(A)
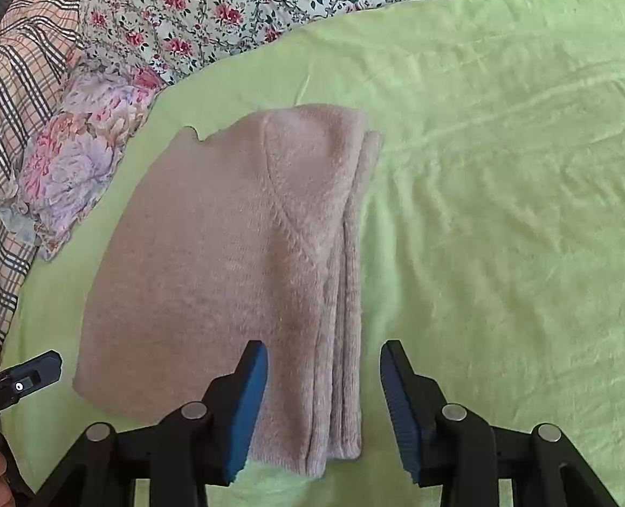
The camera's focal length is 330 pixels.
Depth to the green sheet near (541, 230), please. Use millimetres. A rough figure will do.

161

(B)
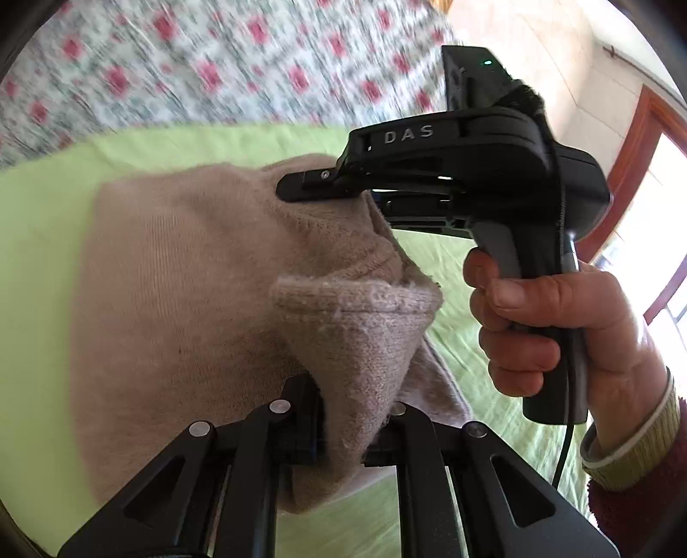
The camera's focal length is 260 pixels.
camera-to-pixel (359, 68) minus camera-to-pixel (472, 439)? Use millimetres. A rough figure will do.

286

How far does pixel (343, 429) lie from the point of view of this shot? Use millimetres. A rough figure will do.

68

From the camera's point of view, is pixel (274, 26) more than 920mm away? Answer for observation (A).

nope

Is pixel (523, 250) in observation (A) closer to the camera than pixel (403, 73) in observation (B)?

yep

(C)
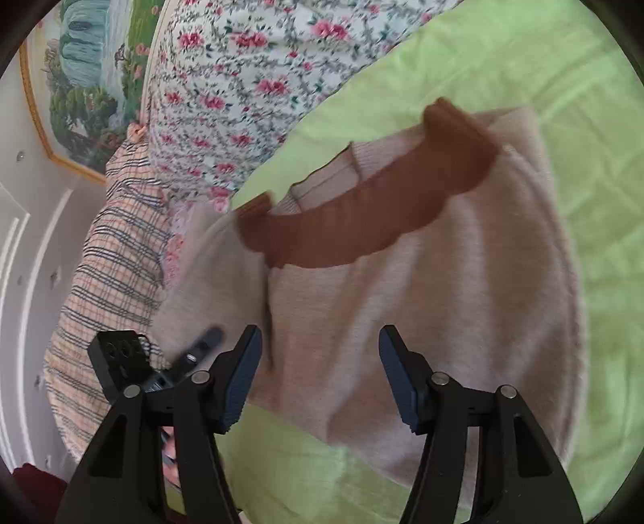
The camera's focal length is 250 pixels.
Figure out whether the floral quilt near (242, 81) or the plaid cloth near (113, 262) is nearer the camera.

floral quilt

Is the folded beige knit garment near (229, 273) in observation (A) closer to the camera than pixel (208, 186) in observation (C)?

yep

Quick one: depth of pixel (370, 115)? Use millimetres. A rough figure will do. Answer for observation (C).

251

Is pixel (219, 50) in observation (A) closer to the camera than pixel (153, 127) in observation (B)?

nope

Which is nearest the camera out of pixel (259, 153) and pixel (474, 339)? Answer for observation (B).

pixel (474, 339)

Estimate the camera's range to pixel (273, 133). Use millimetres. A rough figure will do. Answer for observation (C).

418

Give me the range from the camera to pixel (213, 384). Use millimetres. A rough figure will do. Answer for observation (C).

72

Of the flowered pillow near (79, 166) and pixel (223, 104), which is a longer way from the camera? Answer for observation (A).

flowered pillow near (79, 166)

